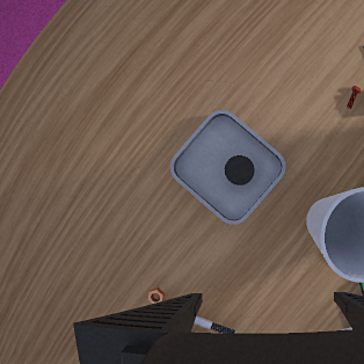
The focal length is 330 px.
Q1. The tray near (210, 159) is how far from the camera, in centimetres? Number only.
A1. 33.5

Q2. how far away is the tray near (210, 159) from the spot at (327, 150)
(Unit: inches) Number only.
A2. 4.9

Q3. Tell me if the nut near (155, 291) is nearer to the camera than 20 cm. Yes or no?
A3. no

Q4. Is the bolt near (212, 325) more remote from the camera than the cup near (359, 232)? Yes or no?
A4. yes

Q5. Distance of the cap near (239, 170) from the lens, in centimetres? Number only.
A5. 30.4

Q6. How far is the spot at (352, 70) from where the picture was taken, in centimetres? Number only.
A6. 31.0

